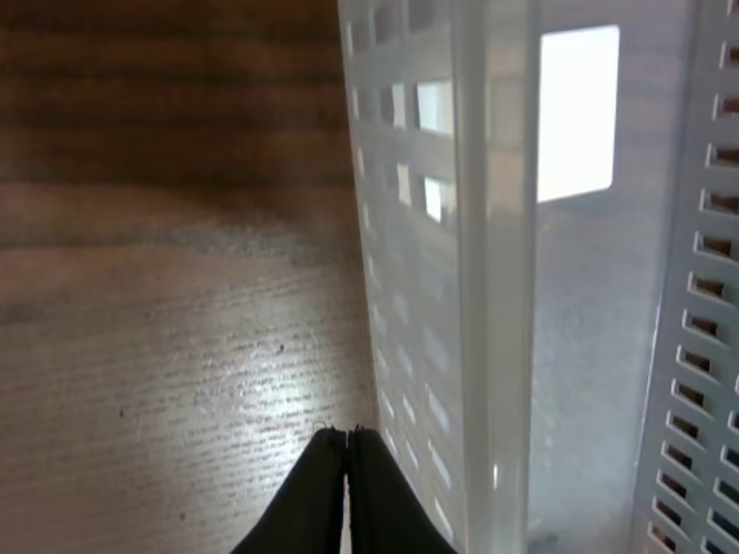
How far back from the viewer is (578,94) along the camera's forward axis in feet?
0.473

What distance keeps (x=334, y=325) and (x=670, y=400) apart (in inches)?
5.12

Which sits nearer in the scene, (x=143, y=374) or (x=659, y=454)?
(x=143, y=374)

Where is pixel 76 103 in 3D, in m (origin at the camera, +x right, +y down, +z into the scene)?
(-0.066, -0.039, 0.108)

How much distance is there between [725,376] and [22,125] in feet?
0.691

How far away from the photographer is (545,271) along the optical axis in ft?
0.529

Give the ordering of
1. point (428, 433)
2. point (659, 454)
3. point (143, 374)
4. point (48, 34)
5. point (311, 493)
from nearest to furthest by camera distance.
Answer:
1. point (311, 493)
2. point (48, 34)
3. point (143, 374)
4. point (428, 433)
5. point (659, 454)

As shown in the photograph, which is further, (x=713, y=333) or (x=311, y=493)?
(x=713, y=333)

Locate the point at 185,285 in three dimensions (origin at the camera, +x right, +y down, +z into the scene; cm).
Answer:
(-4.9, 0.2, 12.9)

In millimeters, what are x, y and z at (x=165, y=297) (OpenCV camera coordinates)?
(-54, 6, 128)

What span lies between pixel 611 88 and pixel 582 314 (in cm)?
7.1

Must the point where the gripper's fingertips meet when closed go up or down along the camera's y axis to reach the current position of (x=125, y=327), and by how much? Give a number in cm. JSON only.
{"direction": "up", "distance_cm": 2.1}

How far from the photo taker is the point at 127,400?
0.134m

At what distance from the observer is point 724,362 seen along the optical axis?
16.4cm

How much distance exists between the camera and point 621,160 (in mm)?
156

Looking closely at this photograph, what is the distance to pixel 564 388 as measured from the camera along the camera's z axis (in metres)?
0.181

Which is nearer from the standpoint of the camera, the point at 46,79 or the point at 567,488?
the point at 46,79

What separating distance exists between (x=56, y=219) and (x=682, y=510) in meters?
0.230

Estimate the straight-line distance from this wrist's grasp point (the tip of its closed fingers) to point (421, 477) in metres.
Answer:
0.080

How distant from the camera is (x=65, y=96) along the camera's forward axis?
4.20 inches

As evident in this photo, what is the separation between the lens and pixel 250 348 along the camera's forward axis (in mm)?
140

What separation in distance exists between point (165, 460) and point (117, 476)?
14mm

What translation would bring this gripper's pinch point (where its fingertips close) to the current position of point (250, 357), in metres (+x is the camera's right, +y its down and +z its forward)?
(-0.028, -0.011, 0.046)

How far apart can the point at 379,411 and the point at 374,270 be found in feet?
0.165

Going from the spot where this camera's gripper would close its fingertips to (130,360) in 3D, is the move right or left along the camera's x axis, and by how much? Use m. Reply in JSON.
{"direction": "left", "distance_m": 0.058}

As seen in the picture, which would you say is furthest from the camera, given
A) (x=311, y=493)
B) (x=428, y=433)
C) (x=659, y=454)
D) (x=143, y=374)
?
(x=659, y=454)

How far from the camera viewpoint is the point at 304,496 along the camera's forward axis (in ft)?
0.216
